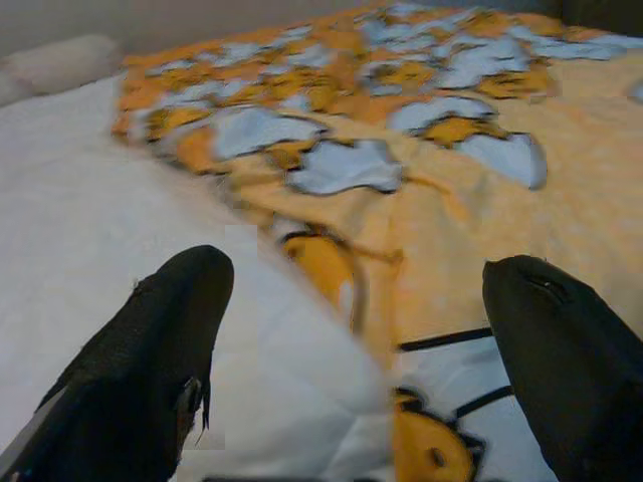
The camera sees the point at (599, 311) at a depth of 7.0 centimetres.
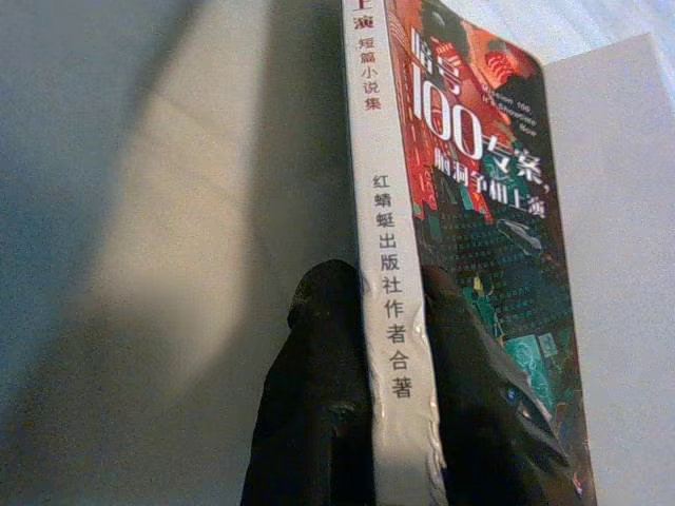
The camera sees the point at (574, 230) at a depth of 18.4 centimetres.
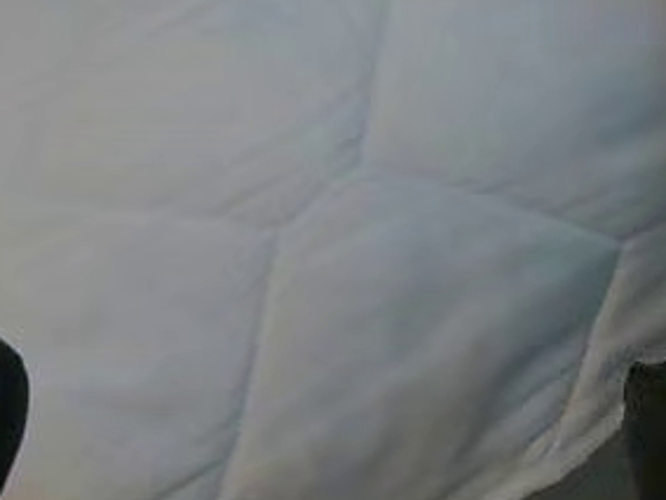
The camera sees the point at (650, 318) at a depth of 33.3 centimetres.
